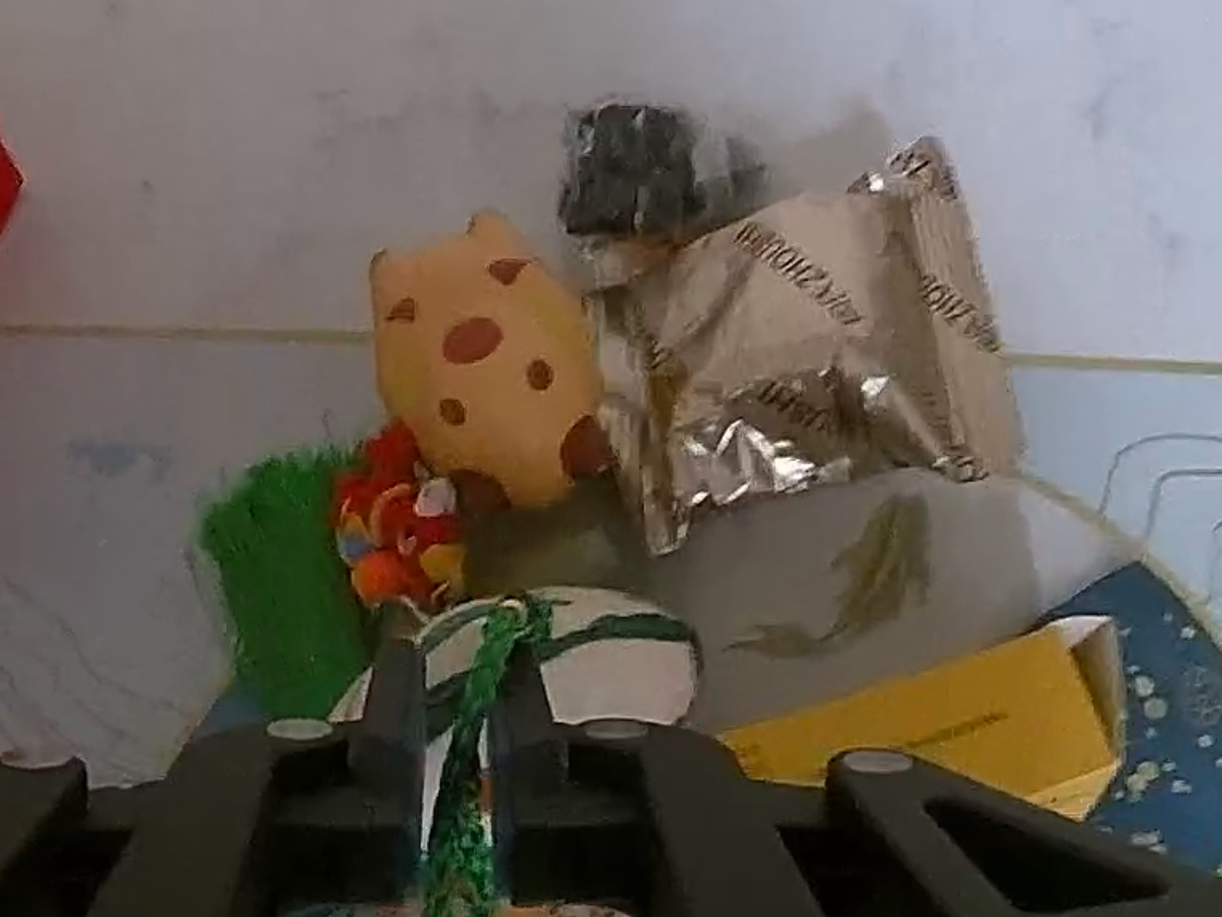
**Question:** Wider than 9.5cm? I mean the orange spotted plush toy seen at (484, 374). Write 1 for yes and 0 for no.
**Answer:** 0

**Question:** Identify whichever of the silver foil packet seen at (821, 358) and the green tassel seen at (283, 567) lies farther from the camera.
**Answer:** The green tassel.

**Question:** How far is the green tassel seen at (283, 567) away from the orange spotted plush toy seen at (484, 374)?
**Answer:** 7.7cm.

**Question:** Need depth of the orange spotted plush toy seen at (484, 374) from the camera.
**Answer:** 23.2cm.

